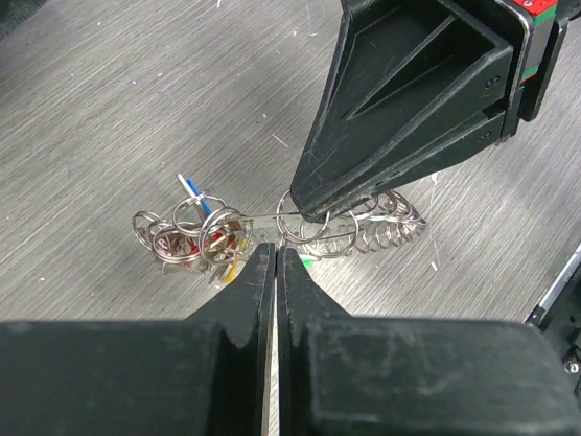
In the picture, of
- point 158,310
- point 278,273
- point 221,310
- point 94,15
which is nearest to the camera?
point 221,310

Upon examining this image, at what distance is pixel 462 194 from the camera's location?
380 mm

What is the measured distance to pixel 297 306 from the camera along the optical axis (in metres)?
0.09

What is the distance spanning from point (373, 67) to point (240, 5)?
25.8cm

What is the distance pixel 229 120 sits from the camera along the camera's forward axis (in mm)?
336

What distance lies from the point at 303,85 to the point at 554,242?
28.1 cm

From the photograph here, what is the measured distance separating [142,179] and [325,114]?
0.20 m

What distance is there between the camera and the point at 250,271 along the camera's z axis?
11.3 centimetres

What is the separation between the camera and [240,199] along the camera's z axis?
327 mm

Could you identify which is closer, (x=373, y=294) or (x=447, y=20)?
(x=447, y=20)

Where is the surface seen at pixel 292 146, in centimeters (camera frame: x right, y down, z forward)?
(0.1, -6.0, 34.6)

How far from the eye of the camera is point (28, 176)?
0.29 meters

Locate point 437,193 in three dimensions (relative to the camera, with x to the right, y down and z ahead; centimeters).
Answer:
(13.3, -2.2, 37.3)

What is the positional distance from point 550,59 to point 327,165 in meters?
0.08

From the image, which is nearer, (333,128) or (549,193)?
(333,128)

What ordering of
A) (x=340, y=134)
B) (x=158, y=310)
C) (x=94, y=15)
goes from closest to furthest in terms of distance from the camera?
(x=340, y=134), (x=158, y=310), (x=94, y=15)

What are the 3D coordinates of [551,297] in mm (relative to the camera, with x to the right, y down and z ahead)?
(241, 73, 384)

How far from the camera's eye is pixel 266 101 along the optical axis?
347mm

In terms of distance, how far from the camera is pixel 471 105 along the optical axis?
13.2cm

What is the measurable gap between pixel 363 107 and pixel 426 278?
0.813 ft

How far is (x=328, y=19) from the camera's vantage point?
378 mm

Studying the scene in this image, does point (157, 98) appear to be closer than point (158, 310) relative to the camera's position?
No

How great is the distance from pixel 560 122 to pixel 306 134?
0.912 feet
